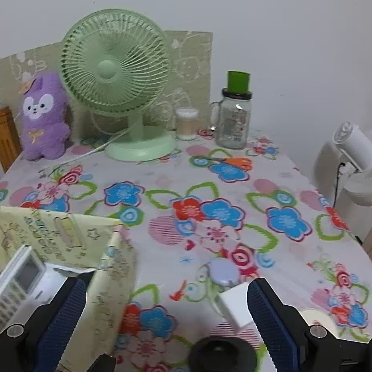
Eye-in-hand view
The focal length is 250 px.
Who's farther from the camera here, the white remote located at (15, 288) or the purple plush located at (44, 118)? purple plush
I'd like to know which is nearer the camera: the small tub located at (186, 123) or the white plug block located at (232, 304). white plug block
Kindly provide the distance between the small tub located at (186, 123) and the white plug block located at (232, 304). Give it in cm. Number only. 46.8
